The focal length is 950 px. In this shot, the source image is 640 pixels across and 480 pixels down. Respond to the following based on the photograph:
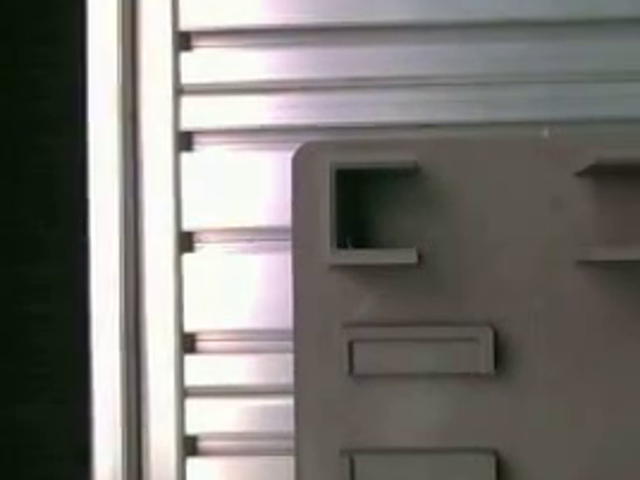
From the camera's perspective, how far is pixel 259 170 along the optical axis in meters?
0.376

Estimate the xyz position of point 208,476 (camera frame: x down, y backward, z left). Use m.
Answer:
(0.092, -0.376, 0.043)

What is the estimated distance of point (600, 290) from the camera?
1.166ft

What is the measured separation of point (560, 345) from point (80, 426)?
99.1 centimetres

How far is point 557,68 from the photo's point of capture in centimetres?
36.6

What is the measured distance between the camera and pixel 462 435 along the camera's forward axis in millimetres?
359

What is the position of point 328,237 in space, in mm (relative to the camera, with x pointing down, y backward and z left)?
(-1, -325, -3)

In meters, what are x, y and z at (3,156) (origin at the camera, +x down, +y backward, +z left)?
(-0.111, -1.263, 0.414)

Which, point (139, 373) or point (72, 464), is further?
point (72, 464)

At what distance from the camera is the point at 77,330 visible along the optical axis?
124.6 cm

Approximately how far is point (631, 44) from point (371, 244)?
13.0cm

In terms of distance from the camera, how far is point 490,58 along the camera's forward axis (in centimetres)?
36.9

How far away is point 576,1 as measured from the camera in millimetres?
366

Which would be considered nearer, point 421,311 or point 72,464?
point 421,311

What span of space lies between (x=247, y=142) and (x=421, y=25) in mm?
83

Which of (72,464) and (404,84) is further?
(72,464)

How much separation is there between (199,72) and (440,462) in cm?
17.8

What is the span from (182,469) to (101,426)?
0.117ft

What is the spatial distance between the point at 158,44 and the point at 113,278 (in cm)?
9.5

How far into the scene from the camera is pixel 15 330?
1256 mm

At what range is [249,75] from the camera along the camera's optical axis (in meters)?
0.377
